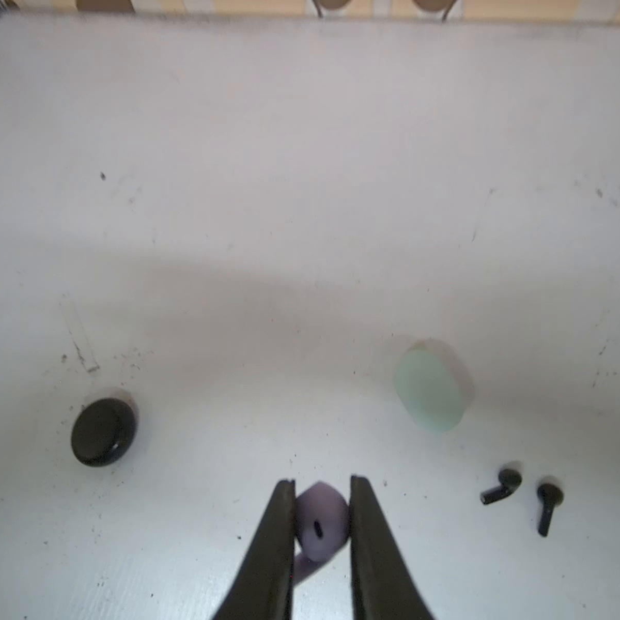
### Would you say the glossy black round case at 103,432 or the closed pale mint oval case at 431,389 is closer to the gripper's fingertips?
the closed pale mint oval case

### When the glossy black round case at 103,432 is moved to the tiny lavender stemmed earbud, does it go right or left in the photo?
right

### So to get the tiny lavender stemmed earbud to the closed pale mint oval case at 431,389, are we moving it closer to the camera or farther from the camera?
farther

